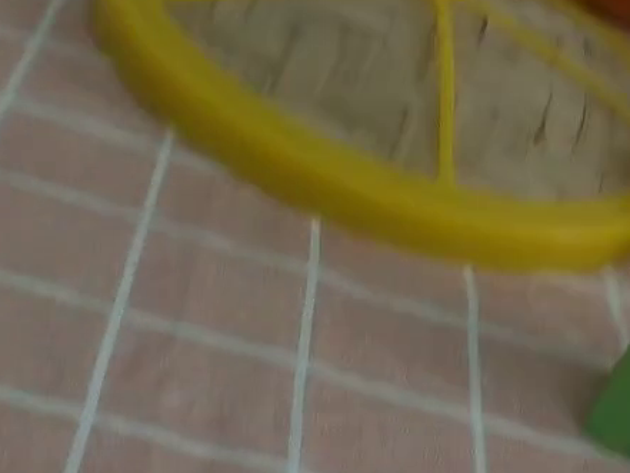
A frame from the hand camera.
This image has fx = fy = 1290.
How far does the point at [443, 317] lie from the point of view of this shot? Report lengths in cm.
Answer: 36.0 cm.
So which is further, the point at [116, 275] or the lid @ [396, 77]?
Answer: The lid @ [396, 77].
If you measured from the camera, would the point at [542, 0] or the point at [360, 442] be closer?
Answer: The point at [360, 442].
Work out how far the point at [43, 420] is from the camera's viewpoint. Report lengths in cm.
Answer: 27.8 cm.
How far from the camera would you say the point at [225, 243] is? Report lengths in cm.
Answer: 35.3 cm.
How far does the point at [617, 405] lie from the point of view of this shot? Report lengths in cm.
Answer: 33.2 cm.
